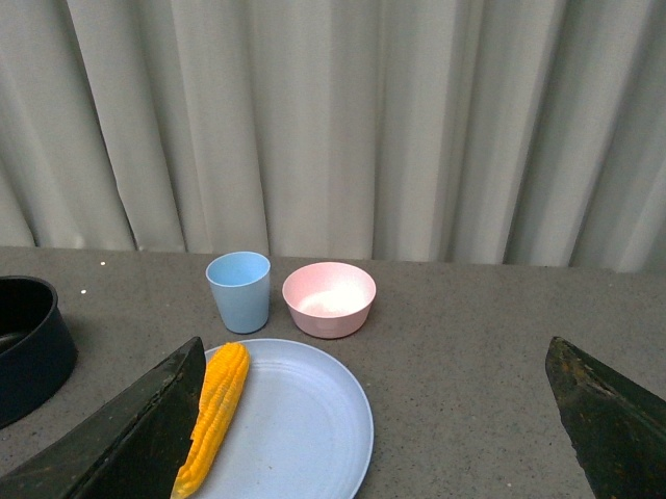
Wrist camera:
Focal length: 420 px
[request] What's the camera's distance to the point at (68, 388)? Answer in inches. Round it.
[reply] That's 18 in.
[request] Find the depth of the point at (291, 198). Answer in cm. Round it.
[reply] Somewhere near 65 cm.
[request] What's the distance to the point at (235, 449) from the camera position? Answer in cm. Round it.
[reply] 38 cm.
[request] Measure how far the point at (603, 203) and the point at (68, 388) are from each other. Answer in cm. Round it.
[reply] Around 77 cm.
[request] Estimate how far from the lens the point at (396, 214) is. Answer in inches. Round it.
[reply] Looks like 26 in.
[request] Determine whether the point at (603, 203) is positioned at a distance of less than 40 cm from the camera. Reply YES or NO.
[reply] NO
